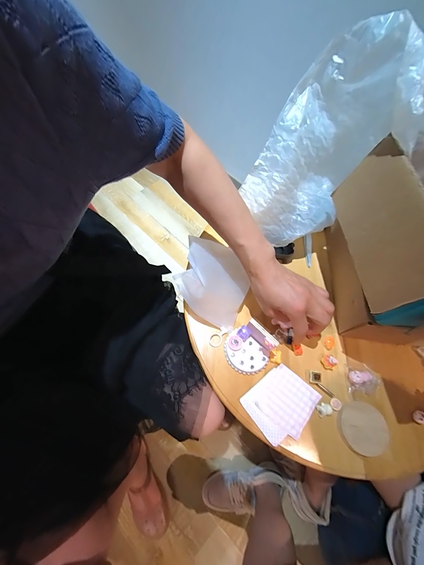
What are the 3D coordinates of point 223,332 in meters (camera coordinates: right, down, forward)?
(0.021, 0.088, 0.412)

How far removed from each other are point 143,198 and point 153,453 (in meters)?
1.098

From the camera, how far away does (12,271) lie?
226mm

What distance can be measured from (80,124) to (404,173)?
34.6 centimetres

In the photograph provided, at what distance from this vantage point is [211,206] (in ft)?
1.070

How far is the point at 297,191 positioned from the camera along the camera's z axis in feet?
1.332

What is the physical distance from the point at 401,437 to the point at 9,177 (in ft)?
1.883

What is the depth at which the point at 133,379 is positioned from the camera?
381 millimetres

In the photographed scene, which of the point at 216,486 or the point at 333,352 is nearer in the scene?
the point at 333,352

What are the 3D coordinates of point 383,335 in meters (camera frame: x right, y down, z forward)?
(0.298, 0.092, 0.406)

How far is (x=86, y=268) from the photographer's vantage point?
36.9cm

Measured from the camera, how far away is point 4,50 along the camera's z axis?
0.135 metres

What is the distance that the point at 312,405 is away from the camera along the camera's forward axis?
0.365 metres

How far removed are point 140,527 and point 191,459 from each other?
0.196 m

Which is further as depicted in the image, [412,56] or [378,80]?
[378,80]

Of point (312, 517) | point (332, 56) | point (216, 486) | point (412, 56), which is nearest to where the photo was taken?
point (412, 56)

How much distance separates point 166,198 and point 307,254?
0.947 m

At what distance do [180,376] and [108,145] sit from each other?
1.070ft

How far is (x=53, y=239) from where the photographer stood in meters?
0.241

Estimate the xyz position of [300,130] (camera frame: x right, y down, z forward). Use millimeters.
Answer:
(133, -229, 353)

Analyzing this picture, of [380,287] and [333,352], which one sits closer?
[380,287]

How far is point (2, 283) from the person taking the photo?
0.227 metres

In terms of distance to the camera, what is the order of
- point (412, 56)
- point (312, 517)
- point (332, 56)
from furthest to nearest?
1. point (312, 517)
2. point (332, 56)
3. point (412, 56)
